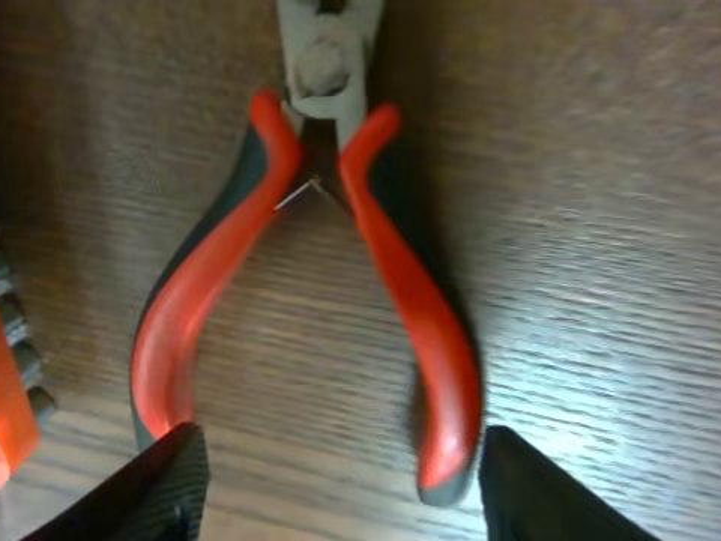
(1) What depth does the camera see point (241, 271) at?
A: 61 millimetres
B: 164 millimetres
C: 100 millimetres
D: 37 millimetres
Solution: C
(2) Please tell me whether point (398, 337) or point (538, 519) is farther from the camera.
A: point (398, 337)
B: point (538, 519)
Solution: A
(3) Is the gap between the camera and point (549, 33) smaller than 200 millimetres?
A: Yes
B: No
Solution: A
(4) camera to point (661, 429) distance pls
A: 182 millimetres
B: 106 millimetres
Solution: B
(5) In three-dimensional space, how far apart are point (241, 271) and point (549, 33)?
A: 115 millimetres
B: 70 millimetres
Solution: B
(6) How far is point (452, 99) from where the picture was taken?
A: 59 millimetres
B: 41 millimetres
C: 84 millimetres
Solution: C
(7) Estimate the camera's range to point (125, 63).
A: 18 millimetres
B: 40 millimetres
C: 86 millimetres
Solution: C
